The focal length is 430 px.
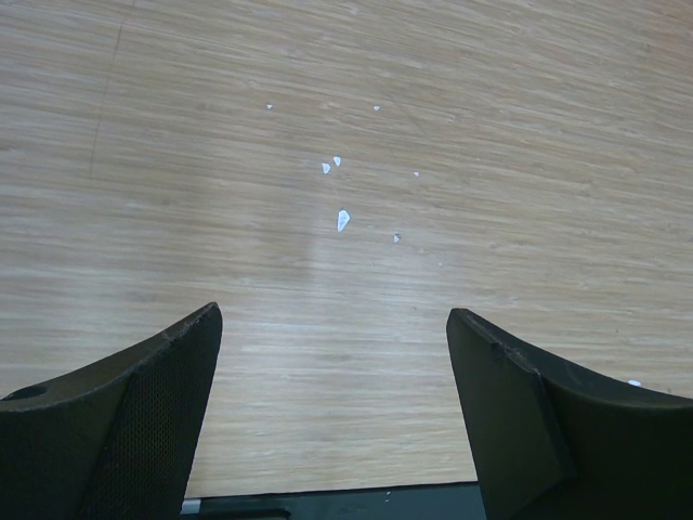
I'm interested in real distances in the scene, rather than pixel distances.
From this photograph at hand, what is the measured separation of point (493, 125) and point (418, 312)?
0.554ft

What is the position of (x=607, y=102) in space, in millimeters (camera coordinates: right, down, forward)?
(237, -145, 382)

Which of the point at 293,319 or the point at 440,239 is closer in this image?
the point at 293,319

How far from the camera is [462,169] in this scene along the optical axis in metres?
0.352

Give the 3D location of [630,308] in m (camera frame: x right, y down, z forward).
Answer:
(0.279, 0.045, 0.415)

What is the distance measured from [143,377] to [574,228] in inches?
15.49

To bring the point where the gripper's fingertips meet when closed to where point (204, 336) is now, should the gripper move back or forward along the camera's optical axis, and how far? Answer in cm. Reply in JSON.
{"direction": "back", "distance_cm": 1.9}

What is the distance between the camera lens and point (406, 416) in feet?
1.191

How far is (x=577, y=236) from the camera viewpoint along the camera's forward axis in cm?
38.9

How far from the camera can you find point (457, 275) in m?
0.361

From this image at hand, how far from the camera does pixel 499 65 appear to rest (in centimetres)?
35.0

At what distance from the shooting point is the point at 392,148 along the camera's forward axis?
0.334 metres

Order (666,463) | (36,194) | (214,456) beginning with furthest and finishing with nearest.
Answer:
(214,456) → (36,194) → (666,463)

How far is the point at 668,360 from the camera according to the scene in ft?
1.431

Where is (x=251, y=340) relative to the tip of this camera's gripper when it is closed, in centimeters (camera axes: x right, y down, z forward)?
(-6.9, 4.1, 17.1)

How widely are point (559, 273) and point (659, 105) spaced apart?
0.189 meters

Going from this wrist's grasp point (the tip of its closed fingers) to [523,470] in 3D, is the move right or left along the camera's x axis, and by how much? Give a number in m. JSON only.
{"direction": "right", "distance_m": 0.041}

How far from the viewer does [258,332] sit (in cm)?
32.1

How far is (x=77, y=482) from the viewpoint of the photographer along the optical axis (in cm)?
6.8

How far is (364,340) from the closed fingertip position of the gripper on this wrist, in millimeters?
202

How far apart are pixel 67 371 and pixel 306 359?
0.547ft

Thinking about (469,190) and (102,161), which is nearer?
(102,161)

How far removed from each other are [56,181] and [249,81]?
0.474 ft

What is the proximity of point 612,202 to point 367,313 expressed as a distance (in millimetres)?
258

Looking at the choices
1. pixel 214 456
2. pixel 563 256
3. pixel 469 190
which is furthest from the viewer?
pixel 563 256

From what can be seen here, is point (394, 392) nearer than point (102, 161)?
No

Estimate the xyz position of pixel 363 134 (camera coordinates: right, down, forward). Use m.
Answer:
(0.012, -0.098, 0.326)
